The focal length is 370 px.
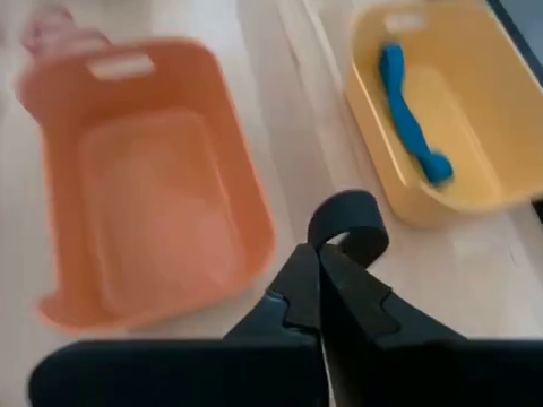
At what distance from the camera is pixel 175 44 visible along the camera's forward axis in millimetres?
287

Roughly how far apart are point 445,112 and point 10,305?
0.427 meters

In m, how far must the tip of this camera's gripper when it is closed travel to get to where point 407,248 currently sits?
0.239

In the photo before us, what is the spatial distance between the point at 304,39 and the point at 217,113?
169 millimetres

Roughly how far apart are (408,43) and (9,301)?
0.419 metres

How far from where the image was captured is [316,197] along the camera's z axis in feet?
1.090

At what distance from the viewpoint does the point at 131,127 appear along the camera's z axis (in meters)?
0.336

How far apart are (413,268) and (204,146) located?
0.702 feet

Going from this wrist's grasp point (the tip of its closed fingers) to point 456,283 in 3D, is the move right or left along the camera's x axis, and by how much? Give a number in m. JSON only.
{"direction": "right", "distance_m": 0.147}

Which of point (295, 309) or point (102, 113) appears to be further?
point (102, 113)

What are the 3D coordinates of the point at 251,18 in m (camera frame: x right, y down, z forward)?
(-0.022, -0.209, 0.413)

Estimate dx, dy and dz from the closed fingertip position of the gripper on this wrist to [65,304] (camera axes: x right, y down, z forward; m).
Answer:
(-0.138, 0.044, 0.115)

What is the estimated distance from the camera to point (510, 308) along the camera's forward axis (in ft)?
1.014

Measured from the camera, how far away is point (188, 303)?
0.221 m

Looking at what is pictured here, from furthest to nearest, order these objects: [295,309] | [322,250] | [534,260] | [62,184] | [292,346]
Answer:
[534,260], [62,184], [322,250], [295,309], [292,346]

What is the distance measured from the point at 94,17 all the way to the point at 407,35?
32.7 centimetres

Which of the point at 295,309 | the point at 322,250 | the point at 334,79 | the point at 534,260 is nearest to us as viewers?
the point at 295,309

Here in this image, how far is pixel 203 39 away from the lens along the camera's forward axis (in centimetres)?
39.4

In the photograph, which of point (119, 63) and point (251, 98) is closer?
point (119, 63)

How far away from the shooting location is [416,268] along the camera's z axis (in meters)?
0.315

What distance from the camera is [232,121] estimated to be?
0.272m

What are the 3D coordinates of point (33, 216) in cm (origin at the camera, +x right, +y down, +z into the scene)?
(-19.3, 1.1, 29.9)

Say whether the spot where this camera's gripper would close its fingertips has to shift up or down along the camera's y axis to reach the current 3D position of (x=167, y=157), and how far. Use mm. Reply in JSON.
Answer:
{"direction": "up", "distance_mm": 59}

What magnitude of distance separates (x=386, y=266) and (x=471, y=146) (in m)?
0.160

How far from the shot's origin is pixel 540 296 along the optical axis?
315mm

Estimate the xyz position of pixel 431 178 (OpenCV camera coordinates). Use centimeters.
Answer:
(15.1, -2.4, 34.3)
